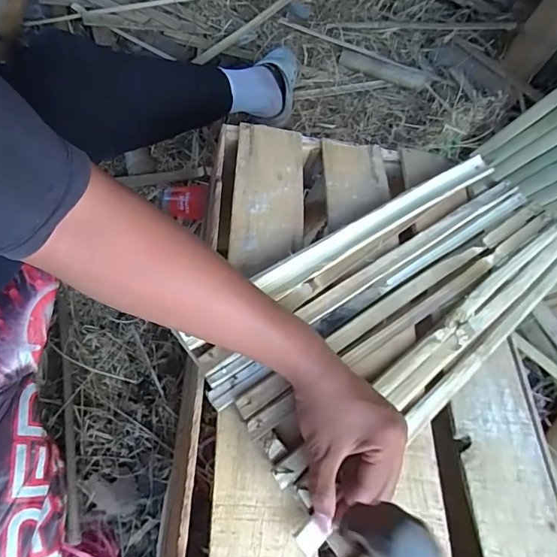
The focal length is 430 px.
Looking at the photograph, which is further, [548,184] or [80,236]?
[548,184]

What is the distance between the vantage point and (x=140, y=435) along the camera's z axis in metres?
0.721

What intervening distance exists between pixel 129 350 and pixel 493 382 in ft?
1.705

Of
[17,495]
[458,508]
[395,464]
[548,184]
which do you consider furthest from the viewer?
[548,184]

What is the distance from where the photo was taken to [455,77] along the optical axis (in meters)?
1.087

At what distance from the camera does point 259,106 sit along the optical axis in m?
0.860

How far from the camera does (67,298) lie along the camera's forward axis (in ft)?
2.467

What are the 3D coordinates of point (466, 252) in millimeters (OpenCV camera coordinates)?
(233, -38, 575)

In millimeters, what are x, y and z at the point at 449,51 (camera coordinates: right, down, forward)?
(452, -606, 1118)

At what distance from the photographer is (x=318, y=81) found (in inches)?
42.01

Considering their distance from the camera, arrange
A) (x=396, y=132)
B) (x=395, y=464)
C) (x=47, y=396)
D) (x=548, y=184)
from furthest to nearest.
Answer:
(x=396, y=132) > (x=548, y=184) > (x=47, y=396) > (x=395, y=464)

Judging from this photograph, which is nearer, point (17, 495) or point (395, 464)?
point (395, 464)

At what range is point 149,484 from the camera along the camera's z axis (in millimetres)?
706

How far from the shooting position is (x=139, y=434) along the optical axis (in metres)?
0.721

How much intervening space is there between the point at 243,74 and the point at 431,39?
1.980 feet

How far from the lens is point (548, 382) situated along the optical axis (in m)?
0.886

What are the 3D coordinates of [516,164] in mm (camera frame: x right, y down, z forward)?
(471, -235, 894)

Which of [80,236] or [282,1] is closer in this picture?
[80,236]

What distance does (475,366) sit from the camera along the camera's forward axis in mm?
517

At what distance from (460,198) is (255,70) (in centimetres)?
50.3

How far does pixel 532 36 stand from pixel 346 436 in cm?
116.3

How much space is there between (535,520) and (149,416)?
517 mm

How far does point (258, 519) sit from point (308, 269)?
23.5cm
